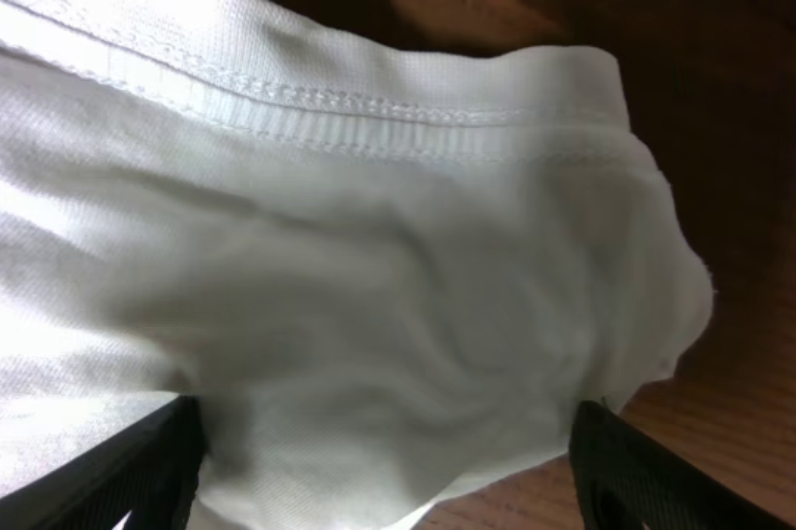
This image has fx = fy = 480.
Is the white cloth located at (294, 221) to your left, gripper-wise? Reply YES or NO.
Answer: YES.
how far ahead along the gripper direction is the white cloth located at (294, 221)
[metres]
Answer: ~0.018 metres.
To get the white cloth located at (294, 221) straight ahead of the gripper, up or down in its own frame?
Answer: Up.
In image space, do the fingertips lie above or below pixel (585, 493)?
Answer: Above.
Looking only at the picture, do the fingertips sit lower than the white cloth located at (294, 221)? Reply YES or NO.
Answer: YES.
